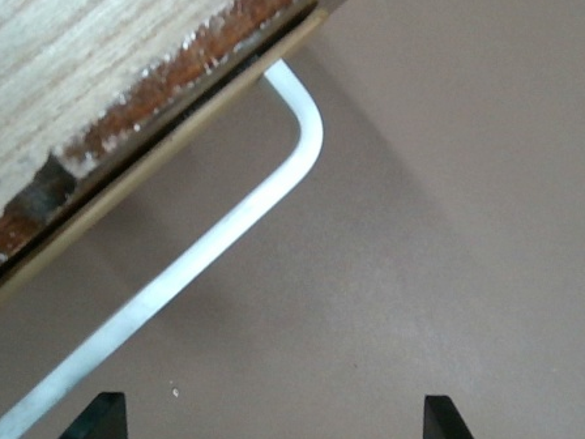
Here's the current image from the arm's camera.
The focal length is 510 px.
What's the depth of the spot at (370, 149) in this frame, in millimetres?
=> 309 millimetres from the camera.
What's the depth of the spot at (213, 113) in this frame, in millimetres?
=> 134 millimetres from the camera.
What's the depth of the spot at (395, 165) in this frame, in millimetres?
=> 312 millimetres from the camera.
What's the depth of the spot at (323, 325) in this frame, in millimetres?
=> 301 millimetres from the camera.
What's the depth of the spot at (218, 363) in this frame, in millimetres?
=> 290 millimetres from the camera.
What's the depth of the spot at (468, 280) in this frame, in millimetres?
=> 319 millimetres from the camera.
